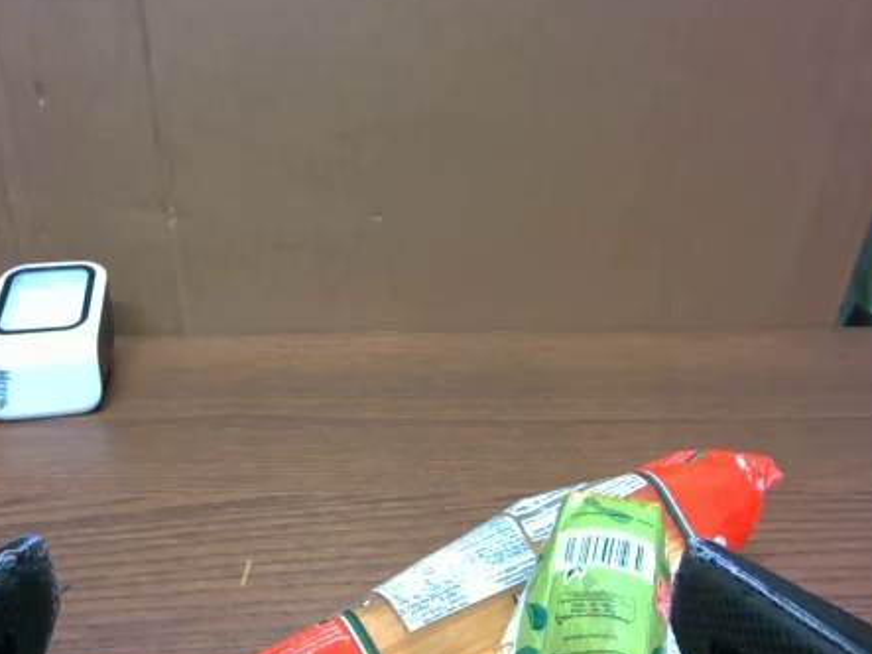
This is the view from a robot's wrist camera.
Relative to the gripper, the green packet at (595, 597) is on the right.
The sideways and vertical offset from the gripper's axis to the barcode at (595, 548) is 8.7 cm to the right and 10.0 cm down.
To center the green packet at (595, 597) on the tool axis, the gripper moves 8.1 cm to the right and 10.2 cm down.
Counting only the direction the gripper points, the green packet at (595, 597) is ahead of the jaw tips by 9.1 cm.
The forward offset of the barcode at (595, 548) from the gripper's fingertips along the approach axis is 11.3 cm.
